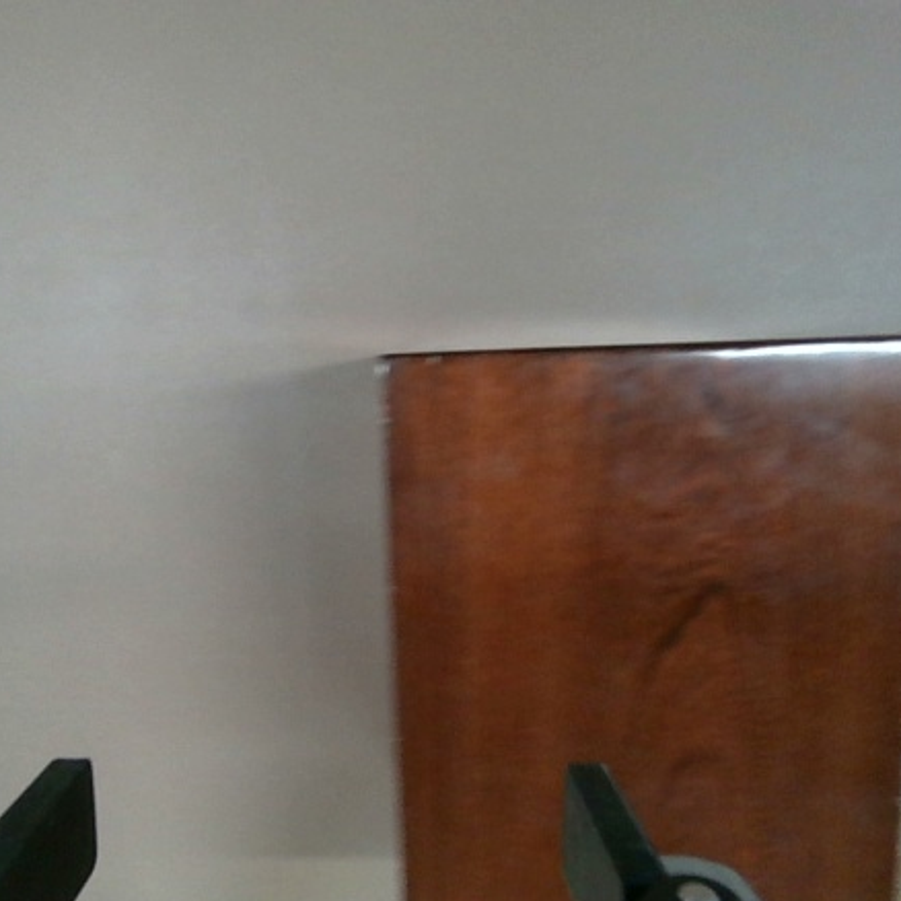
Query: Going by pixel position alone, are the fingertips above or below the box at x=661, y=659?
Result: below
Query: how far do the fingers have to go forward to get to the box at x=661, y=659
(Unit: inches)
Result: 8.9 inches
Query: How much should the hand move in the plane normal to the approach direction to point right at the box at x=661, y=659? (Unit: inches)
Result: 5.9 inches right, then 1.4 inches down
